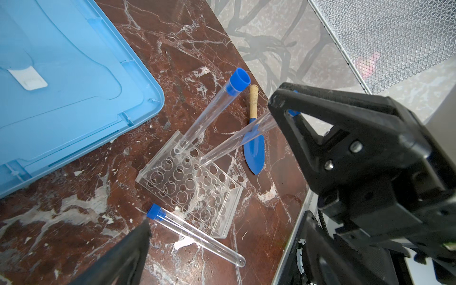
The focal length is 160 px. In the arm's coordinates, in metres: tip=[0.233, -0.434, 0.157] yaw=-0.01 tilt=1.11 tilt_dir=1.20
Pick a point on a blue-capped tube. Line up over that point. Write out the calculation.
Blue-capped tube: at (234, 142)
Where the gripper would land: (157, 238)
Error right in the image: about 0.041 m
Error up in the image: about 0.090 m
Image right, in the arm's axes = (cos(yaw), sin(yaw)) = (cos(-0.01), sin(-0.01)) = (1.000, -0.010)
Image up, in the arm's axes = (-sin(yaw), cos(yaw)) = (0.010, 1.000)
Move = error right * image right + error up * image up = 0.041 * (1.000, -0.010) + 0.090 * (0.010, 1.000) = (0.042, 0.090) m
Target = tip + move = (0.233, -0.434) + (0.042, 0.090) = (0.275, -0.344) m
Distance to move = sqrt(0.042^2 + 0.090^2) = 0.099 m
Lined up before the move (within 0.02 m)? 0.099 >= 0.02, so no
